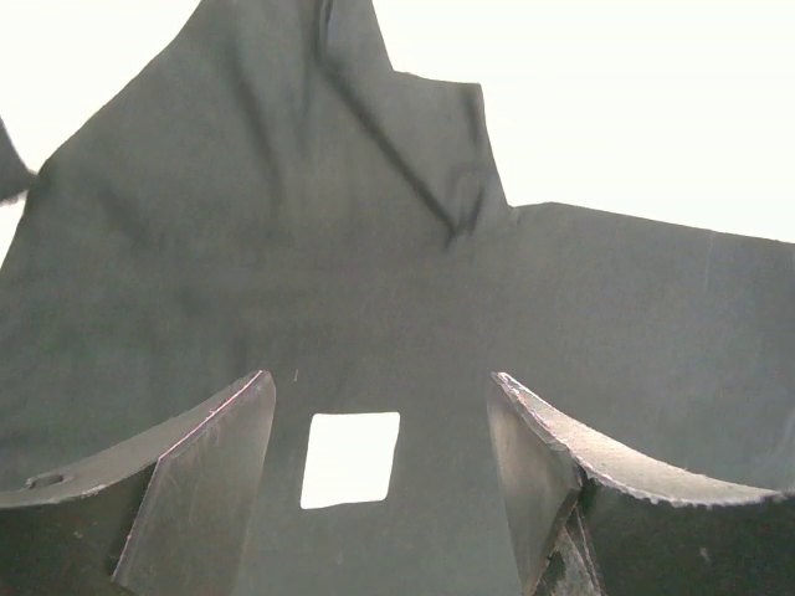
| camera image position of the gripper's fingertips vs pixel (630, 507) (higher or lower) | higher |
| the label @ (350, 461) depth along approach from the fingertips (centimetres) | 3.1 |
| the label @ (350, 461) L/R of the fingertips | left |
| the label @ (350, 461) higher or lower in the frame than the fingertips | lower |
